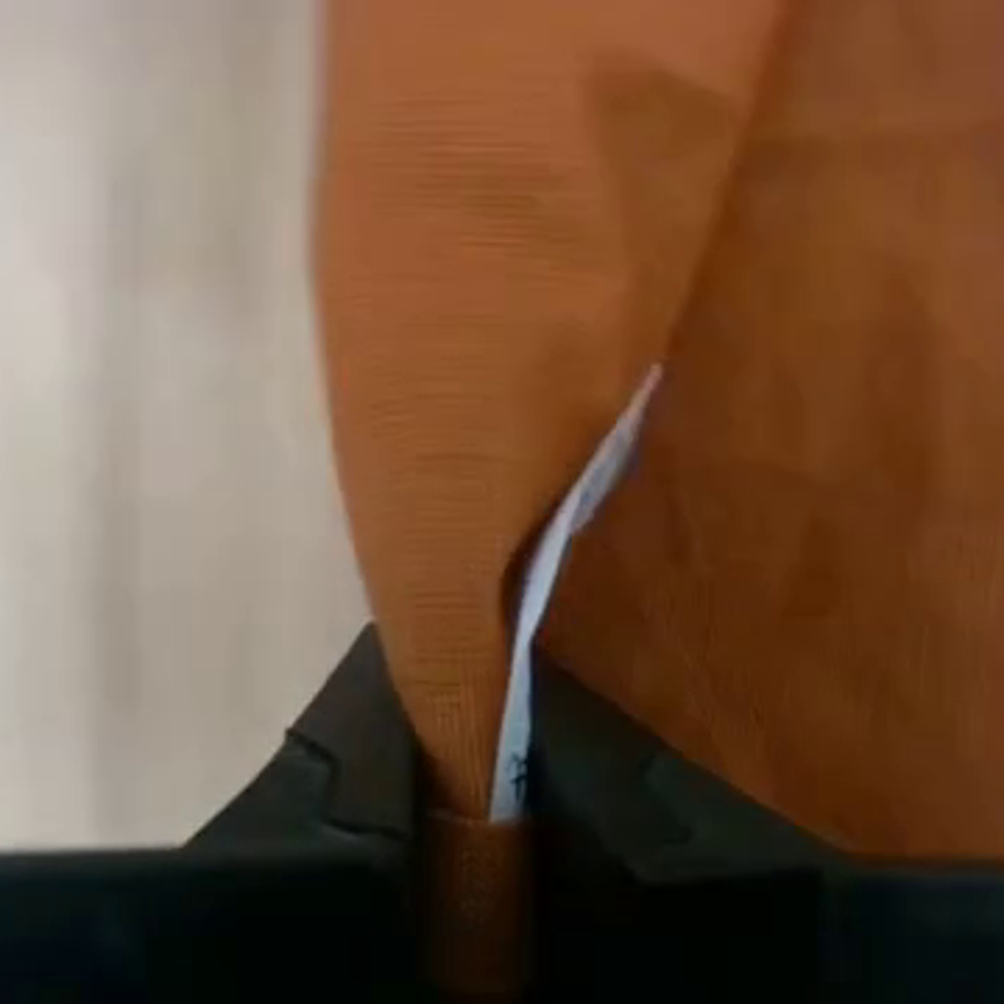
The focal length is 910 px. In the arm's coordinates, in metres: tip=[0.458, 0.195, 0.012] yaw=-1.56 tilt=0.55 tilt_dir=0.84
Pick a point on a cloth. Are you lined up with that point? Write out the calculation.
Cloth: at (888, 207)
Where the gripper would land: (487, 646)
Gap right in the picture ≈ 0.046 m
Gap up in the picture ≈ 0.050 m
Picture right, in the arm's axes = (cos(yaw), sin(yaw)) = (cos(-1.56), sin(-1.56)) = (0.011, -1.000)
Picture up, in the arm's axes = (-sin(yaw), cos(yaw)) = (1.000, 0.011)
Move = gap right × picture right + gap up × picture up = 0.046 × (0.011, -1.000) + 0.050 × (1.000, 0.011) = (0.051, -0.045) m
Goal = tip + move = (0.458, 0.195) + (0.051, -0.045) = (0.509, 0.150) m
Distance to move = √(0.051² + (-0.045)²) = 0.068 m
Lined up (within 0.02 m)? 0.068 ≥ 0.02, so no
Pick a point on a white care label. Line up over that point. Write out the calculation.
White care label: at (578, 506)
Where the gripper would land: (487, 646)
Gap right in the picture ≈ 0.015 m
Gap up in the picture ≈ 0.019 m
Picture right, in the arm's axes = (cos(yaw), sin(yaw)) = (cos(-1.56), sin(-1.56)) = (0.011, -1.000)
Picture up, in the arm's axes = (-sin(yaw), cos(yaw)) = (1.000, 0.011)
Move = gap right × picture right + gap up × picture up = 0.015 × (0.011, -1.000) + 0.019 × (1.000, 0.011) = (0.019, -0.015) m
Goal = tip + move = (0.458, 0.195) + (0.019, -0.015) = (0.477, 0.180) m
Distance to move = √(0.019² + (-0.015)²) = 0.024 m
Lined up before moving (within 0.02 m)? 0.024 ≥ 0.02, so no
